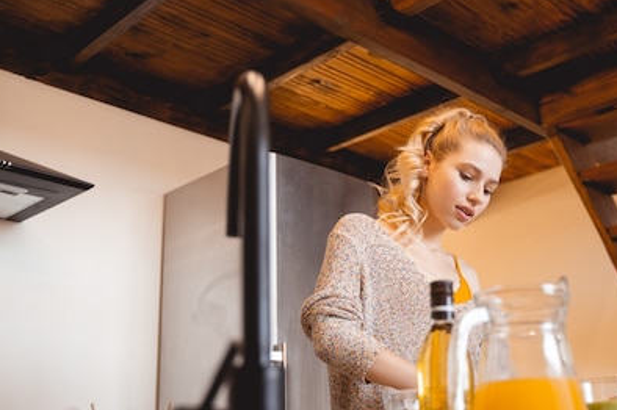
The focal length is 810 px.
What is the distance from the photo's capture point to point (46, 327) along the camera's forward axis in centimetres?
337

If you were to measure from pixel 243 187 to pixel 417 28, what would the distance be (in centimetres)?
278

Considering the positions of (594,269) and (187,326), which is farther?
(594,269)

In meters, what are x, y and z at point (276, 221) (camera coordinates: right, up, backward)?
(-0.13, -0.07, -3.27)

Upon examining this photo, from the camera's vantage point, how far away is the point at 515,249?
4.78m

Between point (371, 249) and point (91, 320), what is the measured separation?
2.17 metres

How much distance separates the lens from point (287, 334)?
3190mm

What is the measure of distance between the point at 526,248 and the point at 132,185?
7.64 feet

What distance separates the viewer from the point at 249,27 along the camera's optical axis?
11.4 ft

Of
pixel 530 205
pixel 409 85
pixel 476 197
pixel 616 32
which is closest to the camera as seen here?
pixel 476 197

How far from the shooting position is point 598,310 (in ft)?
14.0

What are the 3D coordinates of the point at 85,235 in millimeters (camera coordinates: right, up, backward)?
(-979, -135, -3585)

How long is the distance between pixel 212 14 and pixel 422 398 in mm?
2664

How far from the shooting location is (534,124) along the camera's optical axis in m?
3.65

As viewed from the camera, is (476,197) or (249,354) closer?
(249,354)

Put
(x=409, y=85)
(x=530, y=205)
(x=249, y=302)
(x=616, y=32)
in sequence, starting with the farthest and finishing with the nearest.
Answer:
1. (x=530, y=205)
2. (x=409, y=85)
3. (x=616, y=32)
4. (x=249, y=302)

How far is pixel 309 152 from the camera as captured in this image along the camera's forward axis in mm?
4455

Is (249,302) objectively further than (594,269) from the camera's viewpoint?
No

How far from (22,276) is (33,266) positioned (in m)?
0.06

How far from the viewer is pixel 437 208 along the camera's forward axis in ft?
6.04

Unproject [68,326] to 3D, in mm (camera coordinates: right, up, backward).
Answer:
(-1015, -514, -3437)

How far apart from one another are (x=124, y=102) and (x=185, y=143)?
0.37 m

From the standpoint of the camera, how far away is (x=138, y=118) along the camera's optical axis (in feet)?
12.8
